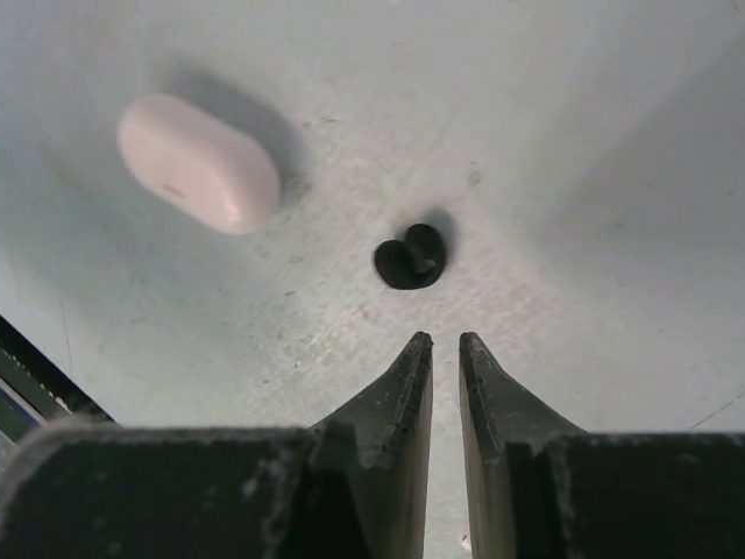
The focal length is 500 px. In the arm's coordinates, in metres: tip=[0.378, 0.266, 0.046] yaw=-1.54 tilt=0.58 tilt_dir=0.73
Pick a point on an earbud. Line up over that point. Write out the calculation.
Earbud: at (410, 259)
Where the gripper would land: (484, 289)
Error right in the picture: about -0.026 m
Error up in the picture: about 0.011 m
Picture right, in the arm's axes = (cos(yaw), sin(yaw)) = (cos(-1.54), sin(-1.54)) = (0.031, -1.000)
Picture up, in the arm's axes = (-sin(yaw), cos(yaw)) = (1.000, 0.031)
Move = error right * picture right + error up * picture up = -0.026 * (0.031, -1.000) + 0.011 * (1.000, 0.031) = (0.010, 0.026) m
New position = tip + move = (0.378, 0.266) + (0.010, 0.026) = (0.388, 0.292) m
Length of the move = sqrt(0.010^2 + 0.026^2) = 0.028 m
Lined up already (within 0.02 m)? 0.028 >= 0.02, so no
